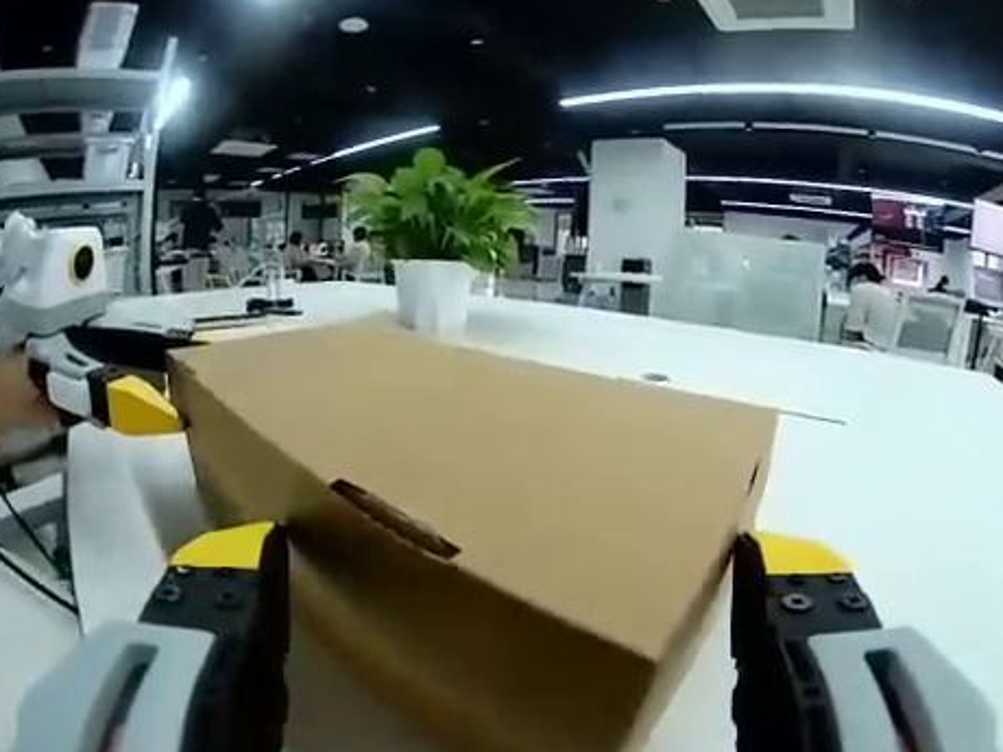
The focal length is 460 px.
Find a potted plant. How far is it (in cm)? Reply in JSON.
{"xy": [441, 223], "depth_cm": 77.7}
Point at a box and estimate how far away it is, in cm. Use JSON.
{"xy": [513, 528], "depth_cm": 8.7}
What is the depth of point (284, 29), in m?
2.630
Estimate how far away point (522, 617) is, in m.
0.068
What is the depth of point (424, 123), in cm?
485.3
